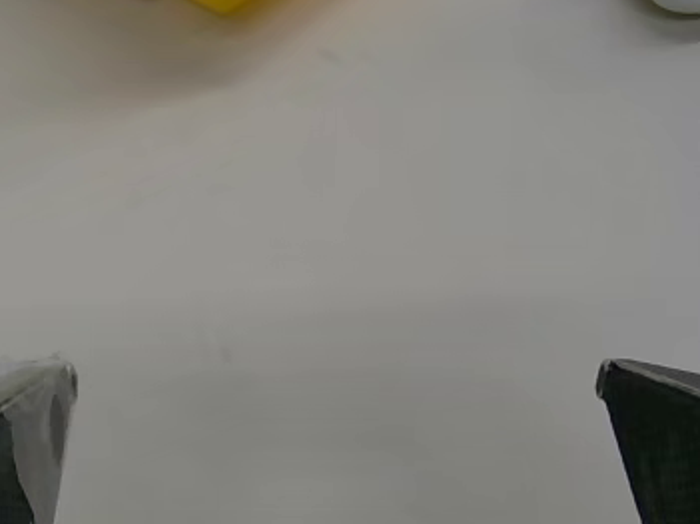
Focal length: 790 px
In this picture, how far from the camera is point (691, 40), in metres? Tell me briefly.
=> 0.219 meters from the camera.
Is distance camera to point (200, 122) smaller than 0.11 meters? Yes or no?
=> no
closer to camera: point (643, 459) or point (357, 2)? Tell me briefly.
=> Point (643, 459) is closer to the camera.
